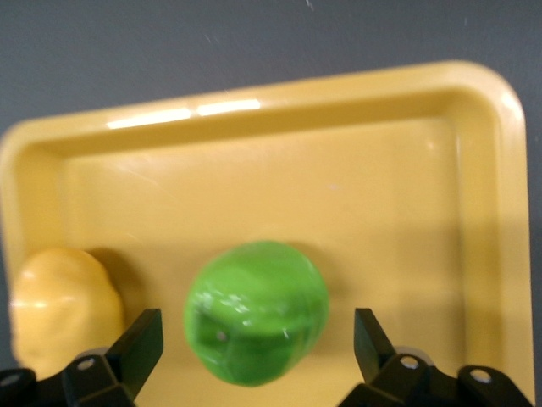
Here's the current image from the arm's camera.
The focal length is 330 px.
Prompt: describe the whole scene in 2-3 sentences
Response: A yellow tray with rounded corners sits on a dark grey surface. Inside it are a glossy green roundish item near the middle and a lumpy yellow item at the left. Two black gripper fingers with visible screws reach in from the bottom, and the image is a bit blurry.

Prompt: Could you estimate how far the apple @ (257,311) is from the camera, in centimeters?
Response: 15.2 centimetres.

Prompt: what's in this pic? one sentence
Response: A wrist-camera view of a yellow tray holding a shiny green round object and a lumpy yellow object, with black gripper fingers at the bottom edge.

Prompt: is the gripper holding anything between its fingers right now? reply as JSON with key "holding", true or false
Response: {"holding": false}

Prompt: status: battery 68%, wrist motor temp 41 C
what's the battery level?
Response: 68%

